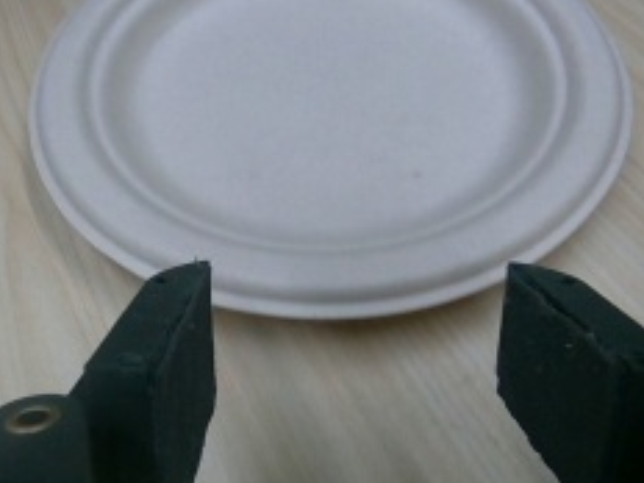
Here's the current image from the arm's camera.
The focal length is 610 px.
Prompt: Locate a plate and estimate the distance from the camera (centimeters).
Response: 328,115, 19.0 centimeters

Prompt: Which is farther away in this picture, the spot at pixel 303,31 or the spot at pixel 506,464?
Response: the spot at pixel 303,31

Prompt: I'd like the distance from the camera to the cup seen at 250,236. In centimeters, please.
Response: not found

